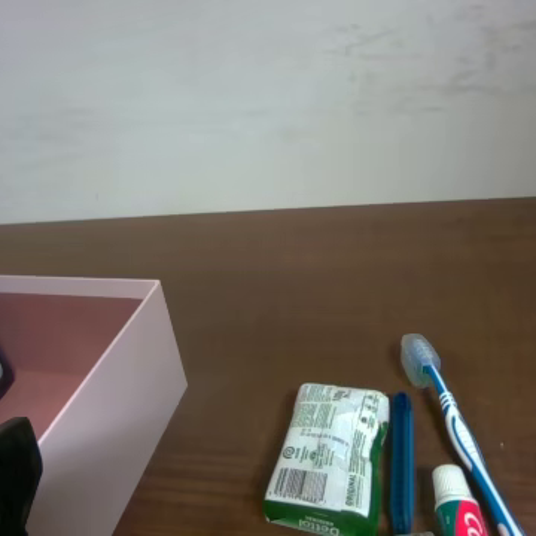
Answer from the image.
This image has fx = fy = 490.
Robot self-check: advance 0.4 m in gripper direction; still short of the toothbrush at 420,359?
no
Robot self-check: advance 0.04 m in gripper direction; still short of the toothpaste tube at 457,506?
yes
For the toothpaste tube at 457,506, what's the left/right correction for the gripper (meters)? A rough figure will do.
right by 0.09 m
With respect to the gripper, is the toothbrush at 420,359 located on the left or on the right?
right
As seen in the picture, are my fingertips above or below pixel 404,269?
below
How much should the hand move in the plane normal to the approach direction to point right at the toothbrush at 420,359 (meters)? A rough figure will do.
right by 0.10 m / down by 0.12 m
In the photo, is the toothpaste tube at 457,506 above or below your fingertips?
below
